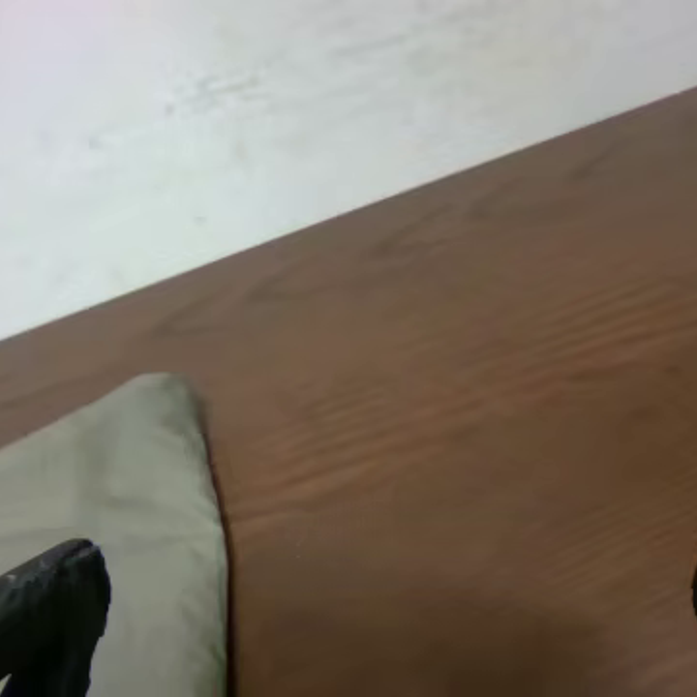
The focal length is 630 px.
**What is the lateral distance, with direction, from the gripper tips to the cloth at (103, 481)? Roughly is fine.**
0.16 m to the left

**Guess how far the cloth is from the lens. Roughly is fine.**
0.34 m

